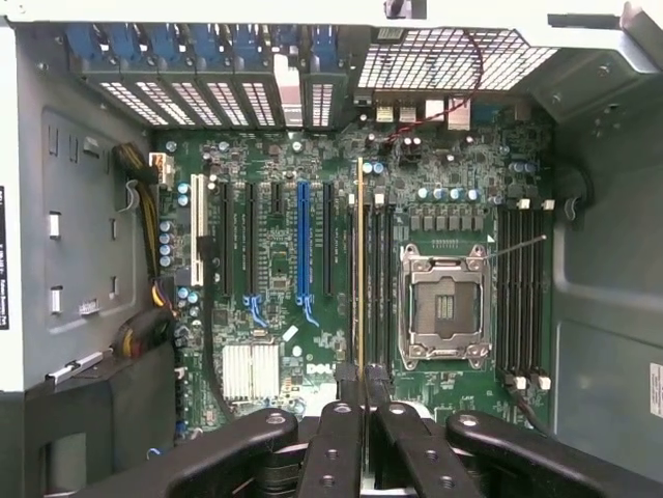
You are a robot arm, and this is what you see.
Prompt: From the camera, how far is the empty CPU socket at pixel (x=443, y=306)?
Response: Around 13.1 inches

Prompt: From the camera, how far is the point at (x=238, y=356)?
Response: Around 12.7 inches

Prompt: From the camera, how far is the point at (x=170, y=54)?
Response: Around 8.2 inches

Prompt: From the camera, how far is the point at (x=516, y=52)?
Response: Around 9.4 inches

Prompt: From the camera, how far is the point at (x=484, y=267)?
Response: Around 13.1 inches

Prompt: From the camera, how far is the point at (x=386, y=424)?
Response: Around 4.0 inches

